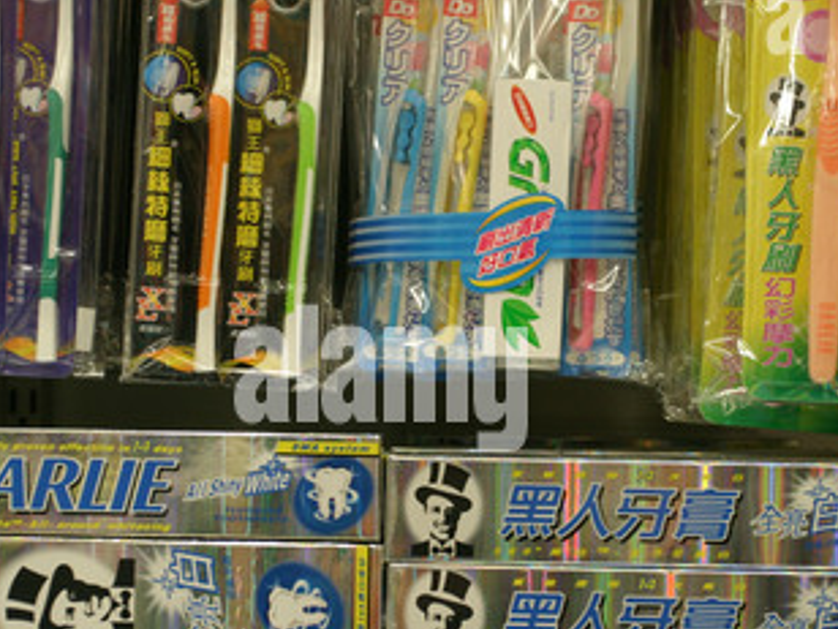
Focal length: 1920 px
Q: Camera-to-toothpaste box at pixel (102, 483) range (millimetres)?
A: 678 millimetres
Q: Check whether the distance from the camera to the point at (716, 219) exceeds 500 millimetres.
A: yep
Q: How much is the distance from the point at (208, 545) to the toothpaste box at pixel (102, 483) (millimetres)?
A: 43 millimetres
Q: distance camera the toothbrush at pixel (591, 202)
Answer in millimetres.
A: 699 millimetres
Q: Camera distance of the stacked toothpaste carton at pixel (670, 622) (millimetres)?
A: 678 millimetres
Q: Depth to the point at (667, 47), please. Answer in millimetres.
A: 759 millimetres
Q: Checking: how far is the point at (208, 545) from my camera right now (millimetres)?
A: 677 millimetres
